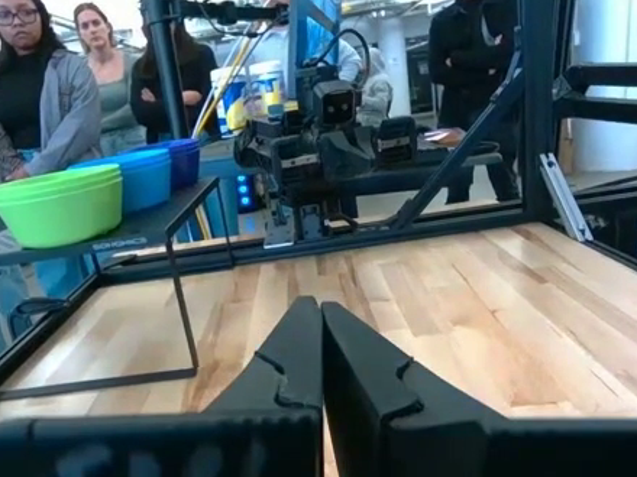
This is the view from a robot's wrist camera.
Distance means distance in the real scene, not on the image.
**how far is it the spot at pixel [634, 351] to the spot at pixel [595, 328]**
About 4.7 centimetres.

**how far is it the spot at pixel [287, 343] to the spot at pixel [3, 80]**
About 196.0 centimetres.

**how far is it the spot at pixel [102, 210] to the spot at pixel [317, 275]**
About 36.1 centimetres.

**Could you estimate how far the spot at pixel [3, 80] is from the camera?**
About 157.9 centimetres.

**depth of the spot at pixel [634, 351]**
About 47.4 centimetres.

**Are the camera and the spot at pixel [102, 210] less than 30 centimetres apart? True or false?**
False.

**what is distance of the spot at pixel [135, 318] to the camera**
About 69.2 centimetres.

